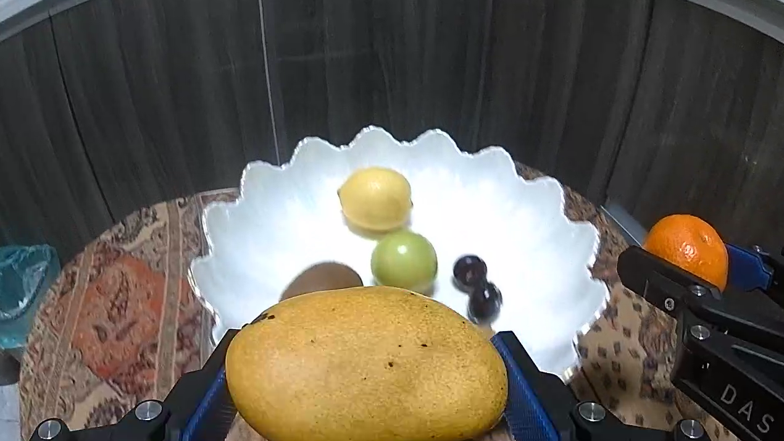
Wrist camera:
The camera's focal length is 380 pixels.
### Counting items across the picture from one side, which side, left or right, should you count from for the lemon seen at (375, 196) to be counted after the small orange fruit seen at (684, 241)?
Right

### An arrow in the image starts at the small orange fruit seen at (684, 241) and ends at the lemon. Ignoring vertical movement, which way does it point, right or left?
Left

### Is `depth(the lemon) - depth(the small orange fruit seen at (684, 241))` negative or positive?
Positive

